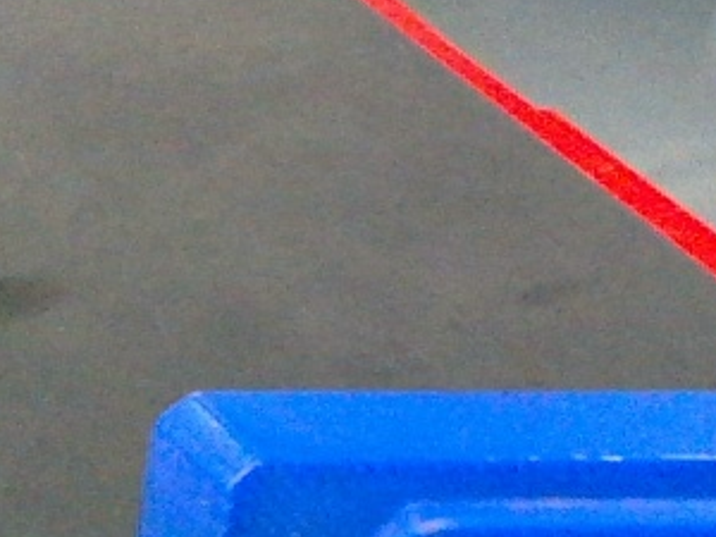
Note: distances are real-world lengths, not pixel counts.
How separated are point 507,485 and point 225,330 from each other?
1.462 ft

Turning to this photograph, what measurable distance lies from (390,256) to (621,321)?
0.14 metres

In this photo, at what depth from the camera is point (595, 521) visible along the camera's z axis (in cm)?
6.1

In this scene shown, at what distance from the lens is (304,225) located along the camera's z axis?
1.942ft

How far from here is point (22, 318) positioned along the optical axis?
50.9 centimetres

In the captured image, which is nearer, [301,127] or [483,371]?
[483,371]

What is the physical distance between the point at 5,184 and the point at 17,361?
0.18m

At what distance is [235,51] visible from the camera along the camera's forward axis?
809 millimetres

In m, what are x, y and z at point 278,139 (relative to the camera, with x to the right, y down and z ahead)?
(-0.056, -0.091, 0.683)

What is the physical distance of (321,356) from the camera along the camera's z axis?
490 millimetres

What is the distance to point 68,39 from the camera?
81.7 cm

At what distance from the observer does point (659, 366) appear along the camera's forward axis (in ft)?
1.61

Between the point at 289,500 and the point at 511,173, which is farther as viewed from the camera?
the point at 511,173

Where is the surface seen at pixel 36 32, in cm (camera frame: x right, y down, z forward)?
(-27.3, -20.2, 82.9)

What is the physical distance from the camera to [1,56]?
0.79 meters

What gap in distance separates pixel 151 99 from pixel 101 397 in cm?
33.2

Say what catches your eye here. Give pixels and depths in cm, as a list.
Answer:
- dark conveyor belt (204,142): 67.7 cm

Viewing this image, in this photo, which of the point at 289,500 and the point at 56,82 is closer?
the point at 289,500
